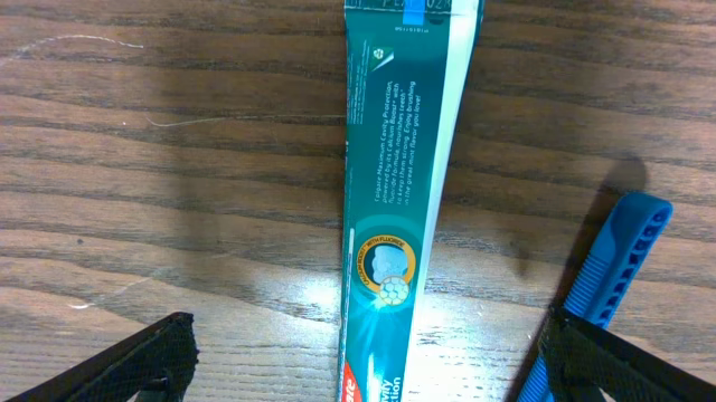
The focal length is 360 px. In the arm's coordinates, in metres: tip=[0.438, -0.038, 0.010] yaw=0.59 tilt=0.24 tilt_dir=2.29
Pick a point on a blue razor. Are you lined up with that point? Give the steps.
Blue razor: at (640, 216)
Where the gripper would land: (357, 330)
Offset right in the picture ~ 0.072 m
Offset up in the picture ~ 0.030 m
Picture right, in the arm's axes = (cos(yaw), sin(yaw)) = (cos(0.59), sin(0.59)) = (0.831, 0.556)
Picture up, in the arm's axes = (-sin(yaw), cos(yaw)) = (-0.556, 0.831)
Move = offset right * picture right + offset up * picture up = 0.072 * (0.831, 0.556) + 0.030 * (-0.556, 0.831) = (0.043, 0.065) m
Target = tip + move = (0.438, -0.038) + (0.043, 0.065) = (0.481, 0.027) m
Length of the move = sqrt(0.043**2 + 0.065**2) = 0.078 m
Lined up (within 0.02 m)? 0.078 >= 0.02, so no
